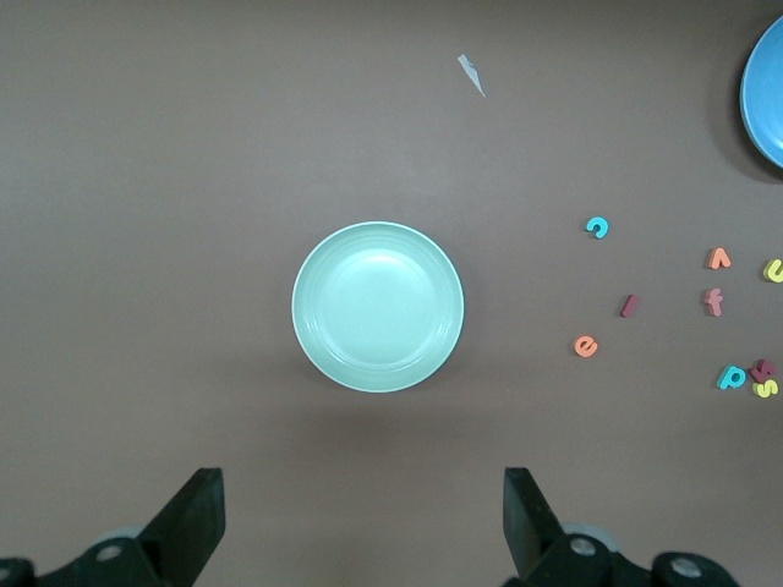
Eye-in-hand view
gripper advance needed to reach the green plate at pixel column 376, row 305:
39.9cm
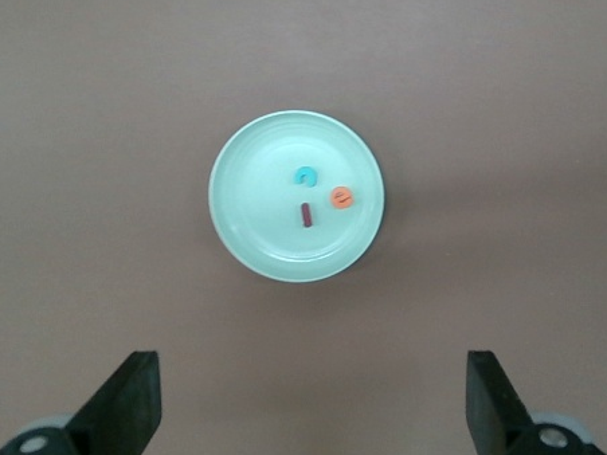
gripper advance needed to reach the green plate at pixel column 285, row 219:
44.2cm
